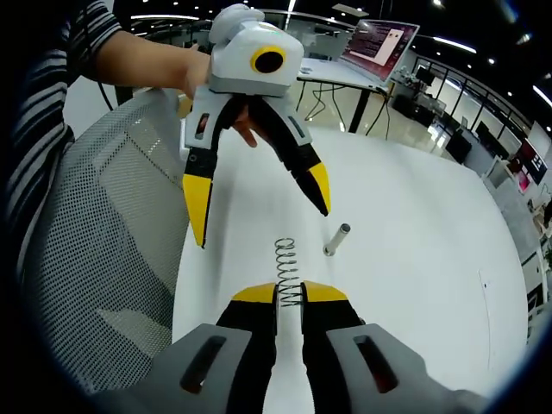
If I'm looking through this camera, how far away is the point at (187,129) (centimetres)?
It's about 11.3 centimetres away.
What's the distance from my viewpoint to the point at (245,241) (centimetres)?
Close to 22.7 centimetres.
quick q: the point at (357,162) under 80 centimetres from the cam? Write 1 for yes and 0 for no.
1
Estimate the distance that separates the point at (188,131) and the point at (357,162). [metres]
That's roughly 0.351 metres.
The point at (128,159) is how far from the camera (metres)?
0.164 metres, roughly.
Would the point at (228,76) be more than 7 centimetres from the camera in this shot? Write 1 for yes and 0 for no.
1
